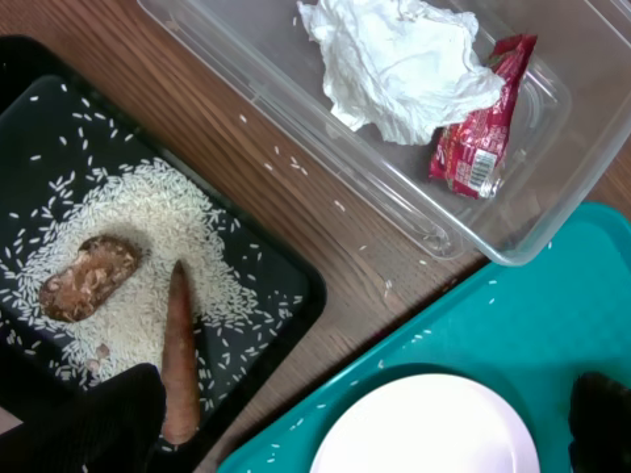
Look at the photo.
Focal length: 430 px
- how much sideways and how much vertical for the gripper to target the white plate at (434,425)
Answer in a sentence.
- Correction is 5.2 cm right and 21.1 cm down.
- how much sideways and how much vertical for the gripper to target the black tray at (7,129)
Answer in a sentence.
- Correction is 25.1 cm left and 1.1 cm up.
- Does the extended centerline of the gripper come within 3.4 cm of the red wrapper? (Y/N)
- N
